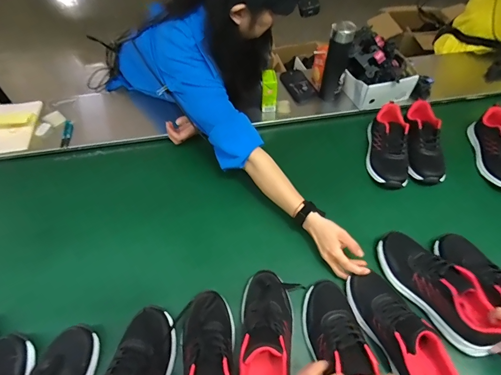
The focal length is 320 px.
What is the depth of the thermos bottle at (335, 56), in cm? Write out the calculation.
Edges: (345, 20), (329, 101)
True span ≈ 24.4 cm
Span in pixels = sqrt((345 - 329)^2 + (101 - 20)^2) = 83 px
Depth = focal length * true span / span in pixels = 320 * 24.4 / 83 = 94.1 cm
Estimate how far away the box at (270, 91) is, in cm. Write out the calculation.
Edges: (270, 69), (269, 119)
True span ≈ 15.4 cm
Span in pixels = sqrt((270 - 269)^2 + (119 - 69)^2) = 50 px
Depth = focal length * true span / span in pixels = 320 * 15.4 / 50 = 98.6 cm
